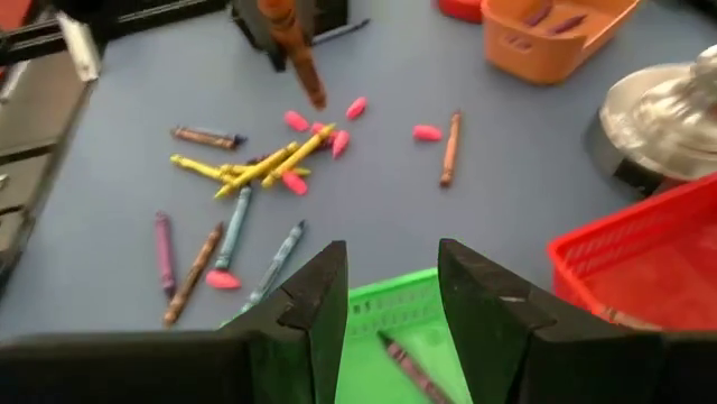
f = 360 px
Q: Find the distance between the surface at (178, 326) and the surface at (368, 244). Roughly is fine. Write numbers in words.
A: Six inches.
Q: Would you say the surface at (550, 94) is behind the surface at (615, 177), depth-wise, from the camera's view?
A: Yep.
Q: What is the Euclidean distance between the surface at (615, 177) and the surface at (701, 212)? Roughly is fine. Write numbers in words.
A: Two inches.
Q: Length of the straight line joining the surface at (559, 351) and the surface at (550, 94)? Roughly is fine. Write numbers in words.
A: Fourteen inches.
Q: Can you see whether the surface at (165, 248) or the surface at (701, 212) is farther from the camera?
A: The surface at (165, 248).
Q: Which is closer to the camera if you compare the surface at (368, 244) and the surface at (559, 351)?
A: The surface at (559, 351).
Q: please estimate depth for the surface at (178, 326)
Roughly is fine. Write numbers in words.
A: Eleven inches.
